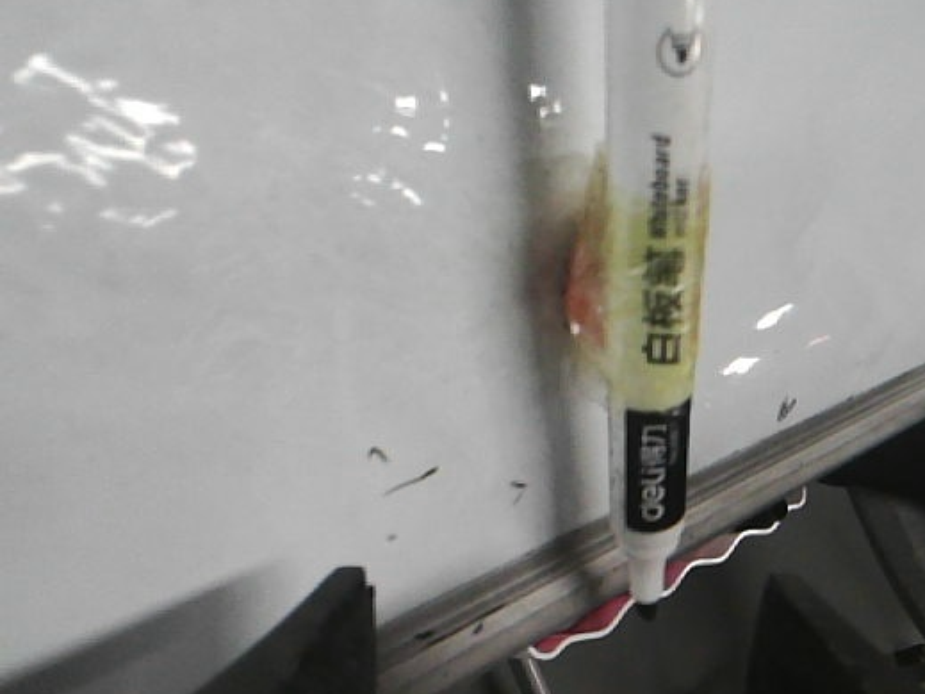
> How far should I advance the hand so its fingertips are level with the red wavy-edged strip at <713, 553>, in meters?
0.11 m
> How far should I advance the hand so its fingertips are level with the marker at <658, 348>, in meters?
0.06 m
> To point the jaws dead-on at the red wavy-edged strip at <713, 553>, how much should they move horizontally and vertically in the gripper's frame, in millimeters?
40 mm to the right and 54 mm down
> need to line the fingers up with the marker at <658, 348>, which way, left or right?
right
